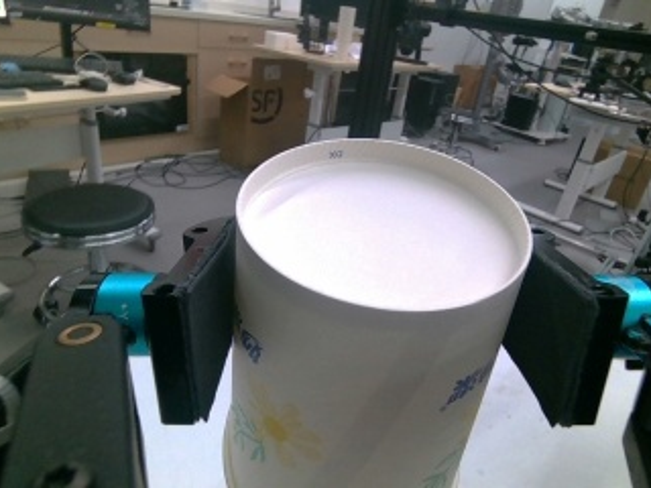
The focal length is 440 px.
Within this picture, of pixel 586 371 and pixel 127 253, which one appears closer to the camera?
pixel 586 371

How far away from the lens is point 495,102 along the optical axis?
15.916ft

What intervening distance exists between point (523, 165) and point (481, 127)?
1.03 meters

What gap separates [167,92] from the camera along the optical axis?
4.953 feet

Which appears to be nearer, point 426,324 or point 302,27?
point 426,324

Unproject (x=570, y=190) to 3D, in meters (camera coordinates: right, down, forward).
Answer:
(1.375, -0.303, 2.469)

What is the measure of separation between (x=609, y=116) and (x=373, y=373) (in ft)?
5.18

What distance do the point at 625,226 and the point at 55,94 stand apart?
2.98 metres

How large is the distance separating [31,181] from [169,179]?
652mm

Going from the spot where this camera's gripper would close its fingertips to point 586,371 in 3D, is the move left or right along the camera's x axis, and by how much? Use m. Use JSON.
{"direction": "right", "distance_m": 0.037}

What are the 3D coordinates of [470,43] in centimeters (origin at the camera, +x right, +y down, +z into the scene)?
(156.7, -216.0, 473.6)

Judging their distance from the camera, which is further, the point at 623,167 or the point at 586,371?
the point at 623,167

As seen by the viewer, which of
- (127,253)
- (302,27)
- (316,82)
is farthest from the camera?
(302,27)

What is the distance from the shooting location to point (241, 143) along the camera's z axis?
8.558 feet

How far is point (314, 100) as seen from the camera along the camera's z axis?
88.05 inches

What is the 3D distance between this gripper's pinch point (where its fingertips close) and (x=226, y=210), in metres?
2.16

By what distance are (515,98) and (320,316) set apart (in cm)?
516.7

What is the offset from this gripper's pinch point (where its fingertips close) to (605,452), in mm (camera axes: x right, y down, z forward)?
(252, 187, 296)

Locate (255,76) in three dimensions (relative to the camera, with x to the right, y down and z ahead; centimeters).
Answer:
(-38.3, -91.7, 240.3)

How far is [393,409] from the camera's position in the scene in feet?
0.27

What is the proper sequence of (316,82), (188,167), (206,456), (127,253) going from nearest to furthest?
(206,456)
(127,253)
(316,82)
(188,167)

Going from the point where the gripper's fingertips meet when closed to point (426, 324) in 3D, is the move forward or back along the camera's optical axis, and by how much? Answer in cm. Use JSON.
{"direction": "back", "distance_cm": 3.9}

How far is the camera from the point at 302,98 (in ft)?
8.80

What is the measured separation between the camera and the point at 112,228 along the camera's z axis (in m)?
1.08

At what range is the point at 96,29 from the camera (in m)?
2.18

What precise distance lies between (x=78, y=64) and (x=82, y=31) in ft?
2.61

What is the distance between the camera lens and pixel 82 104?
127.4 centimetres
